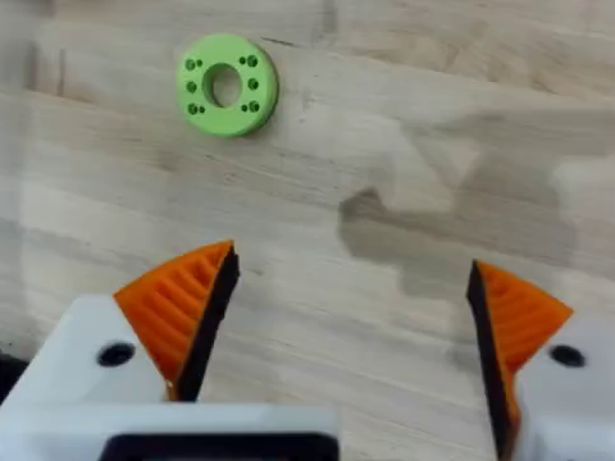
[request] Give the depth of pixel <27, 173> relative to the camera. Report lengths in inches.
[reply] 19.7 in
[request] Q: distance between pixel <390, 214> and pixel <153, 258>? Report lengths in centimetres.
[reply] 24.1 cm
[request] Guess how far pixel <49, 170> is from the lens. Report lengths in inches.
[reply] 19.4 in
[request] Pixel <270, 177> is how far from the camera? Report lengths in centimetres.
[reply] 43.9 cm
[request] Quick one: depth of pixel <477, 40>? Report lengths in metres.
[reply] 0.380 m
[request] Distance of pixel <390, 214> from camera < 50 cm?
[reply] yes
